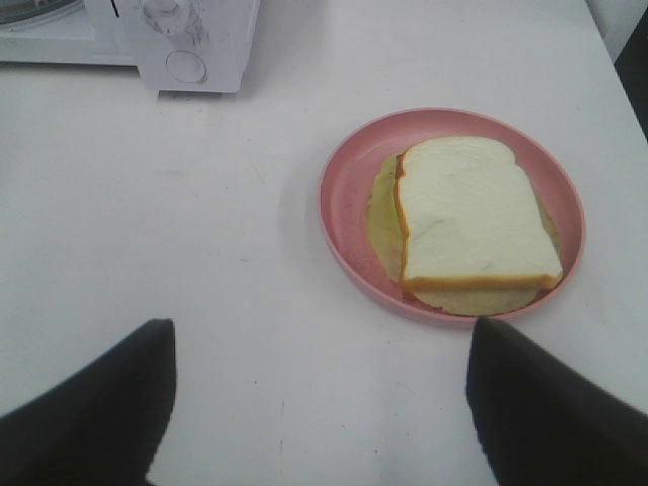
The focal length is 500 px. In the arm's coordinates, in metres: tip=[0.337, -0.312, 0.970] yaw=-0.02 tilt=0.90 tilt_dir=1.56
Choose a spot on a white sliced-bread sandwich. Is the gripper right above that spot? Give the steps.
White sliced-bread sandwich: at (468, 214)
Where the gripper would land: (318, 464)
Gap right in the image ~ 0.108 m
Gap up in the image ~ 0.160 m
Image right, in the arm's axes = (cos(yaw), sin(yaw)) = (cos(-0.02), sin(-0.02)) = (1.000, -0.020)
Image up, in the arm's axes = (-sin(yaw), cos(yaw)) = (0.020, 1.000)
Move = gap right * image right + gap up * image up = 0.108 * (1.000, -0.020) + 0.160 * (0.020, 1.000) = (0.111, 0.158) m
New position = tip + move = (0.337, -0.312) + (0.111, 0.158) = (0.448, -0.154) m
Distance to move = sqrt(0.111**2 + 0.158**2) = 0.193 m
Lined up (within 0.02 m)? 0.193 >= 0.02, so no
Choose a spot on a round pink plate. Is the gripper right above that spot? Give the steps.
Round pink plate: at (349, 192)
Where the gripper would land: (318, 464)
Gap right in the image ~ 0.026 m
Gap up in the image ~ 0.209 m
Image right, in the arm's axes = (cos(yaw), sin(yaw)) = (cos(-0.02), sin(-0.02)) = (1.000, -0.020)
Image up, in the arm's axes = (-sin(yaw), cos(yaw)) = (0.020, 1.000)
Move = gap right * image right + gap up * image up = 0.026 * (1.000, -0.020) + 0.209 * (0.020, 1.000) = (0.030, 0.208) m
New position = tip + move = (0.337, -0.312) + (0.030, 0.208) = (0.367, -0.104) m
Distance to move = sqrt(0.030**2 + 0.208**2) = 0.210 m
Lined up (within 0.02 m)? 0.210 >= 0.02, so no
